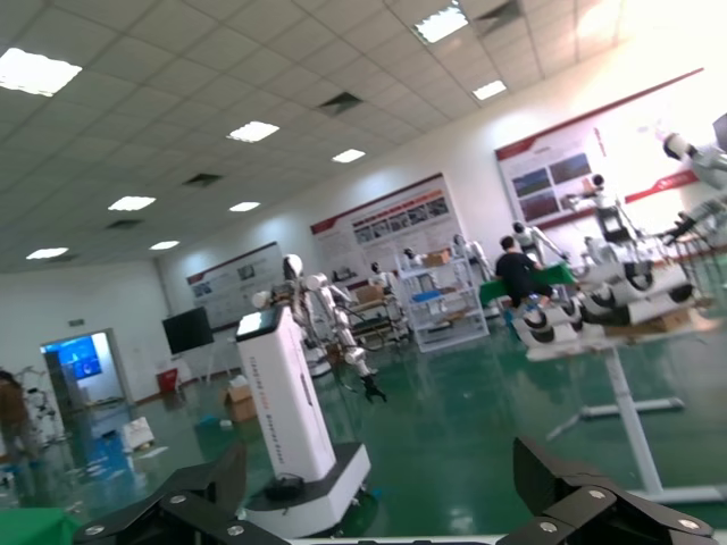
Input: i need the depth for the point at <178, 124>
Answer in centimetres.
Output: 478.3 cm
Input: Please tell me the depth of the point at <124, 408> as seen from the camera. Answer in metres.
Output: 7.129 m
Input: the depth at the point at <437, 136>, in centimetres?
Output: 654.8 cm
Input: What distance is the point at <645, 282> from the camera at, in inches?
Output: 58.8 in
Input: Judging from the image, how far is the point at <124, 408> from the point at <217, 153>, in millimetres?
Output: 4467 mm
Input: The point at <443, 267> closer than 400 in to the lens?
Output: Yes
